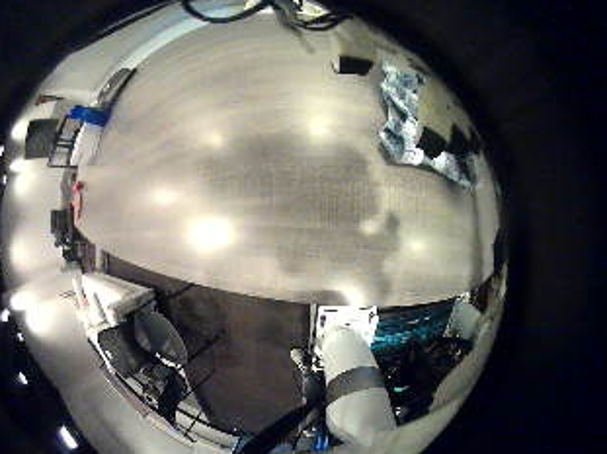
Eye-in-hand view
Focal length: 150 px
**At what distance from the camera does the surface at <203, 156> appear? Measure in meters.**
0.185 m

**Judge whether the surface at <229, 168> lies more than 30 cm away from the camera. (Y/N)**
N

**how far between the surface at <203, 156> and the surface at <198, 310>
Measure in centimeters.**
134.4 cm

